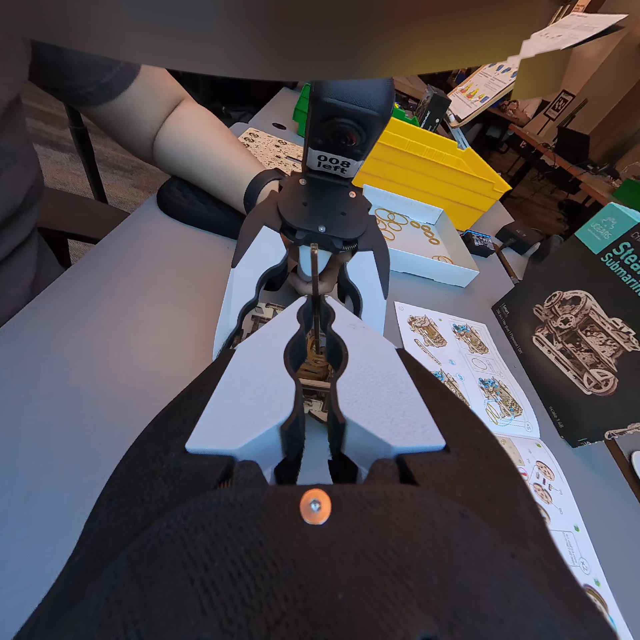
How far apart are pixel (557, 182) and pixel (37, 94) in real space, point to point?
The distance is about 356.4 centimeters.

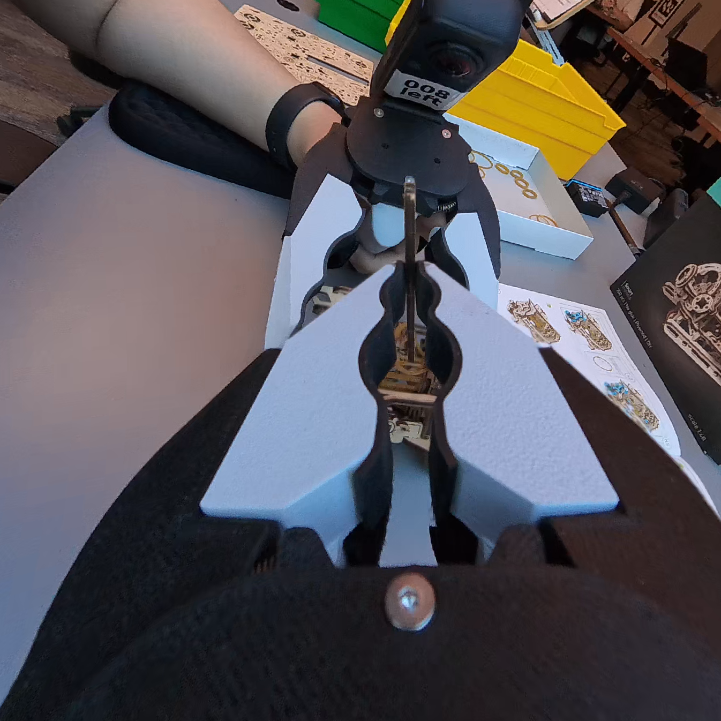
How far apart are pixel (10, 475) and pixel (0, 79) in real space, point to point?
The distance is about 175.1 centimeters.

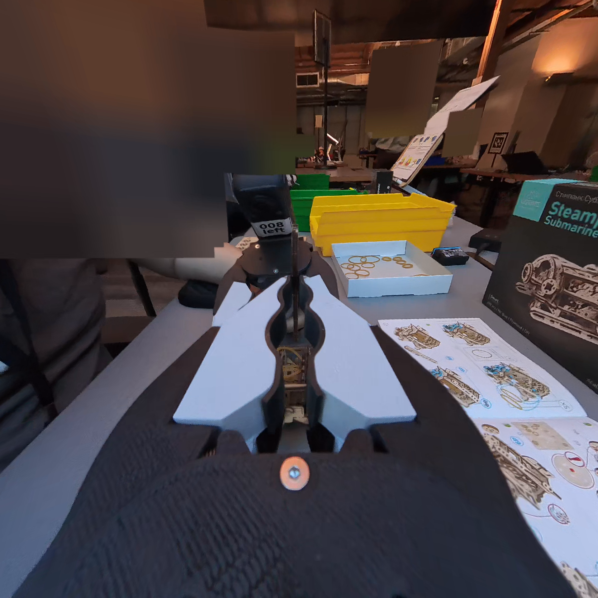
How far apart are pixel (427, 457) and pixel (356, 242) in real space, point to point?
The distance is about 52.9 centimeters.

